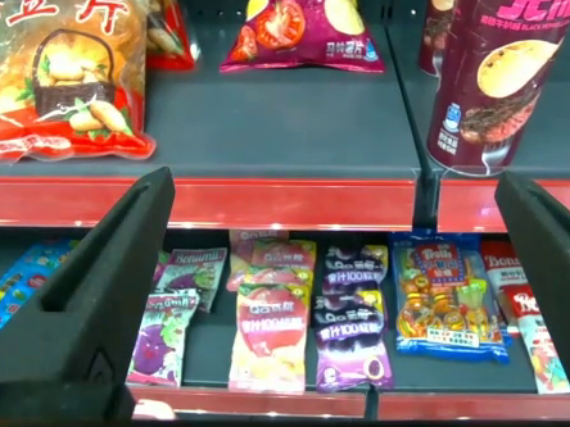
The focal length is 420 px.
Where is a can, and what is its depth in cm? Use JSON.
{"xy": [516, 3], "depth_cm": 22.6}
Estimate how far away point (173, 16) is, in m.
0.434
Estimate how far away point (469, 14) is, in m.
0.248
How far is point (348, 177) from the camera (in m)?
0.301
